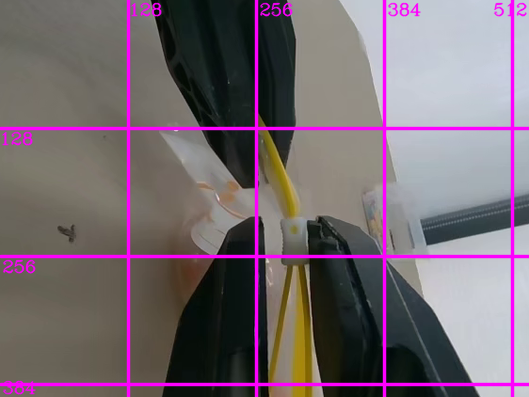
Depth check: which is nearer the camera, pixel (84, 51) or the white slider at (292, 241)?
the white slider at (292, 241)
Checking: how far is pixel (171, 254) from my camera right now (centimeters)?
about 20.0 centimeters
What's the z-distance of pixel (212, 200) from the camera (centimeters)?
about 23.6 centimeters
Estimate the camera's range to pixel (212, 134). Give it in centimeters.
about 11.6 centimeters
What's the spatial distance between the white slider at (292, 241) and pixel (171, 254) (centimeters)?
about 12.2 centimeters
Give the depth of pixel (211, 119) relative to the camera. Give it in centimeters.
about 11.1 centimeters
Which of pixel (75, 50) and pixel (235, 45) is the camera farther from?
pixel (75, 50)
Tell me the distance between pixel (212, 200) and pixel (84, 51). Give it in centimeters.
about 11.1 centimeters
